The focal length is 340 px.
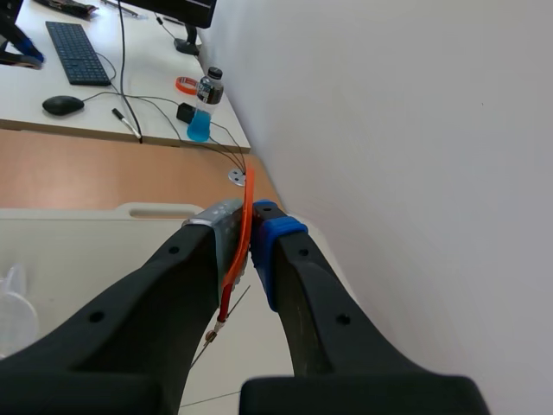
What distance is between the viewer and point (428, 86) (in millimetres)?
594

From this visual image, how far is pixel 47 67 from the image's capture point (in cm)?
98.2

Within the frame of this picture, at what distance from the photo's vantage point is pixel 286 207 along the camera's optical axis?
973mm

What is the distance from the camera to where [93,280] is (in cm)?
39.5

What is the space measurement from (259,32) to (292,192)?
577 mm

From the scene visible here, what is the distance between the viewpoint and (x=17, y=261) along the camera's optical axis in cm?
37.5

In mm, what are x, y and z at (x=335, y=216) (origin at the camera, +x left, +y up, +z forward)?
(-126, -26, 796)

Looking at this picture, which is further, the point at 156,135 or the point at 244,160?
the point at 244,160

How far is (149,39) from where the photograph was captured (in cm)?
138.3

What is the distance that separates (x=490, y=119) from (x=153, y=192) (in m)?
0.709

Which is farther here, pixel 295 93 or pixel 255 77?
pixel 255 77

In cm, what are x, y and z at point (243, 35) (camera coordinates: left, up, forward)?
(14.1, 62.2, 123.1)

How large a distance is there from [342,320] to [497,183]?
531 mm

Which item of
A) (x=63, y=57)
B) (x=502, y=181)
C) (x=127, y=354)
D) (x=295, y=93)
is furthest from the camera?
(x=63, y=57)

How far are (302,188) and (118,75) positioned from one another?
2.385 ft

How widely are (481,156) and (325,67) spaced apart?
46.0 cm

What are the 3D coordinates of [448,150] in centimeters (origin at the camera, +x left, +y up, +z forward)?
(-27.8, 9.3, 56.3)

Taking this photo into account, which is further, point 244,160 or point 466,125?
point 244,160

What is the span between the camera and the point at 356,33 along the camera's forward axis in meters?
0.745

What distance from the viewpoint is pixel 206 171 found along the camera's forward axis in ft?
3.118

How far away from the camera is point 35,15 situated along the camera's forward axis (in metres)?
1.163

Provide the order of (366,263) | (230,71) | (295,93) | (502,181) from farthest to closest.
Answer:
(230,71) → (295,93) → (366,263) → (502,181)

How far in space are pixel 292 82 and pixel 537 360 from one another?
815mm
